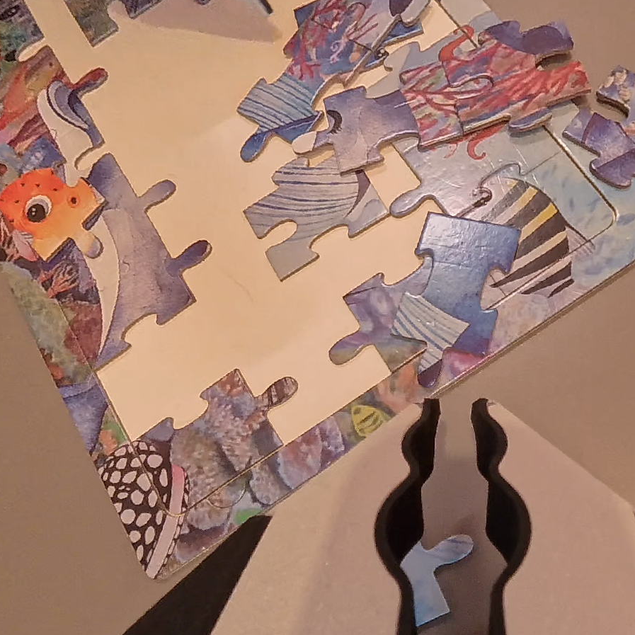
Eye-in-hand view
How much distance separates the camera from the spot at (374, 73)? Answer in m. Its depth is about 0.251 m.
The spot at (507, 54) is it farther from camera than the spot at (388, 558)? yep
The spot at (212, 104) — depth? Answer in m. I'd estimate 0.274 m.
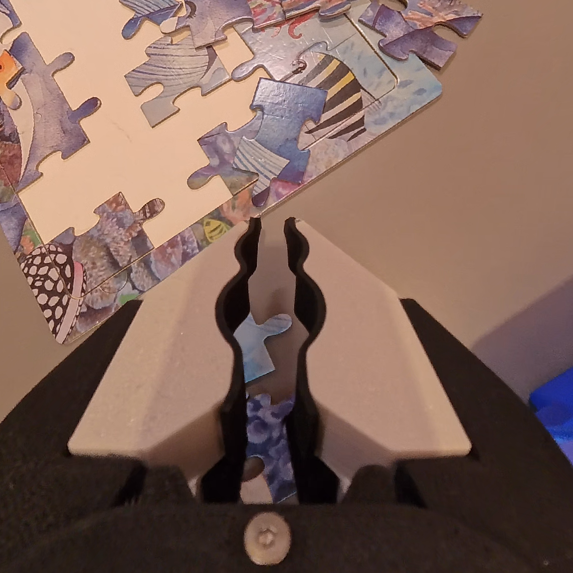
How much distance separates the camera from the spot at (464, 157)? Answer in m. Its depth is about 0.177 m.
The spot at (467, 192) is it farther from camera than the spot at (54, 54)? nope
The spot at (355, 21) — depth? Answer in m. I'd estimate 0.189 m.
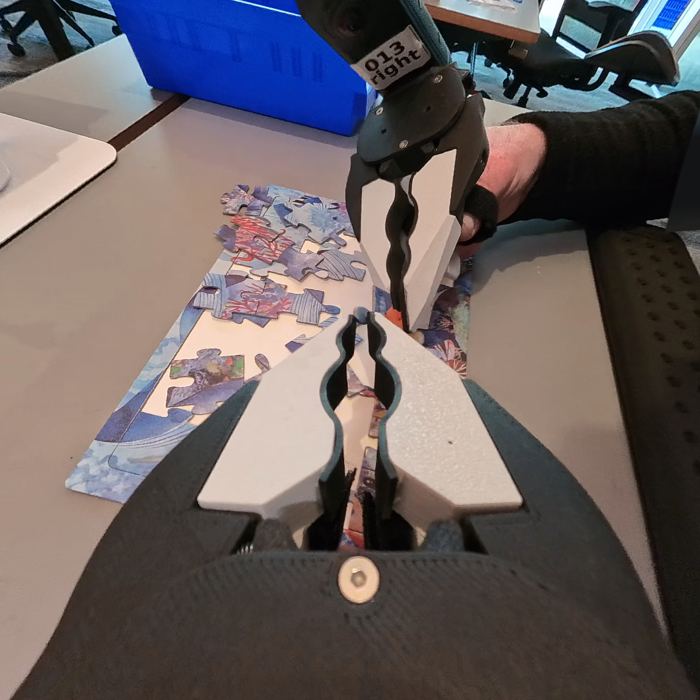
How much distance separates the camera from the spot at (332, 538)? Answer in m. Its depth is about 0.179 m.
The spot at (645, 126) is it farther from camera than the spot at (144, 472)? yep
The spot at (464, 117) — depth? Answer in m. I'd estimate 0.181 m.
